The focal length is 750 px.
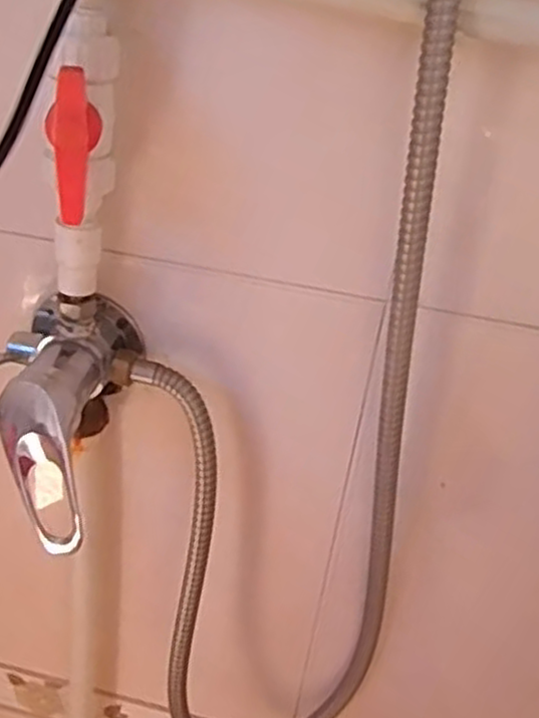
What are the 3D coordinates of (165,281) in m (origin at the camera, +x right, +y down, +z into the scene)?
(-0.069, -0.051, 0.484)

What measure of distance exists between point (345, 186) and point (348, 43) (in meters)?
0.079

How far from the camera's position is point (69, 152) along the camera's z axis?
38.5 centimetres

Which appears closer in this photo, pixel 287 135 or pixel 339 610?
pixel 287 135

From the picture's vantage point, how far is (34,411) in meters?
0.435

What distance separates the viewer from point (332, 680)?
63.6 cm

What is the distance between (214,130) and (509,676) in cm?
48.2

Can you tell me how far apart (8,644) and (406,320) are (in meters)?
0.531

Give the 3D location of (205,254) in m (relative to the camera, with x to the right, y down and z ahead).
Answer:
(-0.041, -0.067, 0.473)

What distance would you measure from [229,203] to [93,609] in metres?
0.369

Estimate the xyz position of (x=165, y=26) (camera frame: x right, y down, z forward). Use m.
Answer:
(-0.058, -0.184, 0.404)

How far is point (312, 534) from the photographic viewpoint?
1.824ft

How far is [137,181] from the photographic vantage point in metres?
0.453

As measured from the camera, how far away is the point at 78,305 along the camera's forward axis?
47.1 centimetres

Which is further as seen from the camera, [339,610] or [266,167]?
[339,610]

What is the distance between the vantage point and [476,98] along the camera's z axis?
0.395 m

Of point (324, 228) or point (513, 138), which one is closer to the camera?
point (513, 138)

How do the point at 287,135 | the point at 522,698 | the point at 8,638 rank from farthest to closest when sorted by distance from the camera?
the point at 8,638
the point at 522,698
the point at 287,135

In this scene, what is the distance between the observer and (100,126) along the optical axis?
1.307ft

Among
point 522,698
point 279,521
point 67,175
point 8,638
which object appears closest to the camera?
point 67,175

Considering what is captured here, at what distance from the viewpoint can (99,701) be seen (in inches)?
27.94

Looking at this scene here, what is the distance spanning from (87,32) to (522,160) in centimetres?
24.5

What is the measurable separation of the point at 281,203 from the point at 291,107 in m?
0.056
